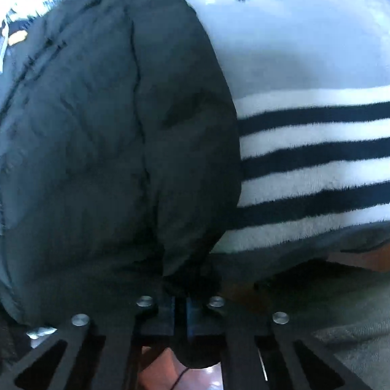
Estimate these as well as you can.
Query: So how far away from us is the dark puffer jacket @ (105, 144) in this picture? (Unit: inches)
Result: 5.7 inches
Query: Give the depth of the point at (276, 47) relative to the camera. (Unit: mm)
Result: 111 millimetres
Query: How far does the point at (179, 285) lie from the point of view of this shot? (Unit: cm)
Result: 10.1 centimetres
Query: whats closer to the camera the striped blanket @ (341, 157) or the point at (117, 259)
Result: The striped blanket @ (341, 157)
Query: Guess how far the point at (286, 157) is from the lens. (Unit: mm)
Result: 101 millimetres
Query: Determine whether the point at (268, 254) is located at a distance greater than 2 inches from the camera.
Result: Yes
